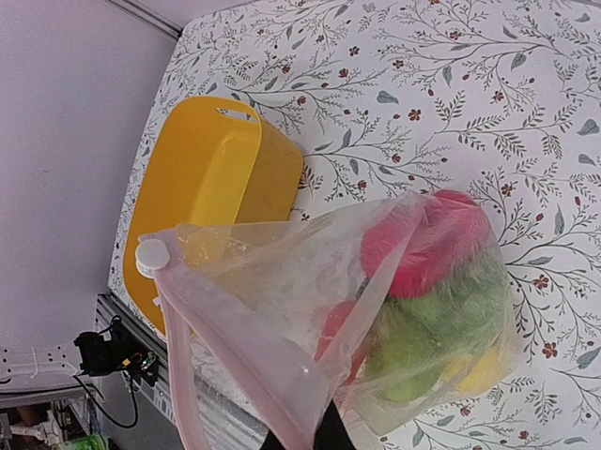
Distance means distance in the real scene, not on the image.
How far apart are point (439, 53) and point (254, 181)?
0.287m

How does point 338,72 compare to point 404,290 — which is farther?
point 338,72

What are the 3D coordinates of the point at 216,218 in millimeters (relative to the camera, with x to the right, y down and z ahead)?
(-137, -7, 502)

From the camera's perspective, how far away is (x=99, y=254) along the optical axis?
0.702 metres

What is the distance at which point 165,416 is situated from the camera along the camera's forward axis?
536 mm

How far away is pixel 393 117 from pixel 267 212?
19.6cm

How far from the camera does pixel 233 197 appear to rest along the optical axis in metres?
0.489

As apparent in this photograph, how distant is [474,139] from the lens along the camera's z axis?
32.0 cm

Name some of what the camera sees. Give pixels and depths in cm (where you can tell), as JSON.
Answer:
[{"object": "bag", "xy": [310, 309]}, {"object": "white slider", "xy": [150, 257], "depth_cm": 12.6}]

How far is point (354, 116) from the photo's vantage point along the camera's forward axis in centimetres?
40.2

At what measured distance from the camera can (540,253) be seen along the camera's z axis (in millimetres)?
271

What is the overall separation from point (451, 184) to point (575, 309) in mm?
200

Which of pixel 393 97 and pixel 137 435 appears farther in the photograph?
pixel 137 435

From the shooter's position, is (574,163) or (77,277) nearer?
(574,163)

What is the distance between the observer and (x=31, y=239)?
0.544 m

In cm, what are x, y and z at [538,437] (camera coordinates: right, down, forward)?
(26.4, 24.0, 23.3)

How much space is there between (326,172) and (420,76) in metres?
0.177

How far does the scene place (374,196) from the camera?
1.233ft
